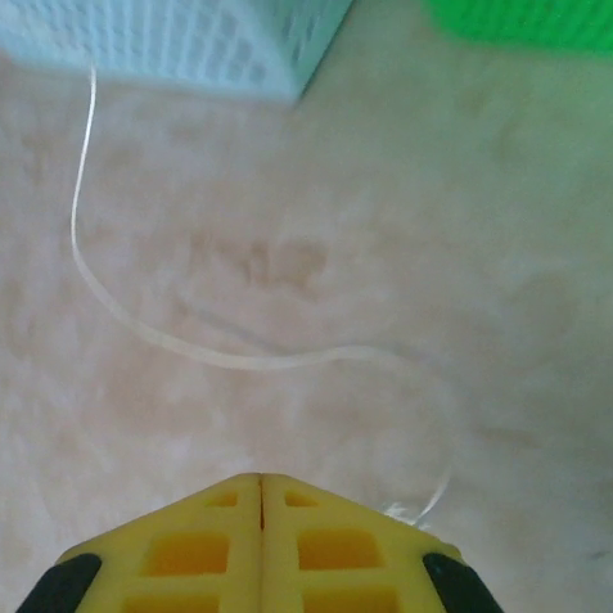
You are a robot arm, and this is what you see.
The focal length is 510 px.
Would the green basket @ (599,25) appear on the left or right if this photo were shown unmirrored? right
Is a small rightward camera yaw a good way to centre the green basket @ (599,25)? yes
